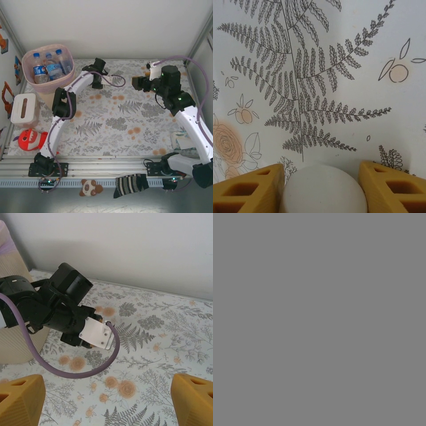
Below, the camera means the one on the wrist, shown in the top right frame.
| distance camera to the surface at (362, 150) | 0.090 m |
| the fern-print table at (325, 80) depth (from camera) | 0.087 m |
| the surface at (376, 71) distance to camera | 0.075 m |
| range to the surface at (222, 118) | 0.136 m |
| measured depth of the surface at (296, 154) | 0.112 m |
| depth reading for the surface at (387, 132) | 0.081 m |
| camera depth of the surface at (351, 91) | 0.083 m |
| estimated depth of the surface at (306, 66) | 0.089 m |
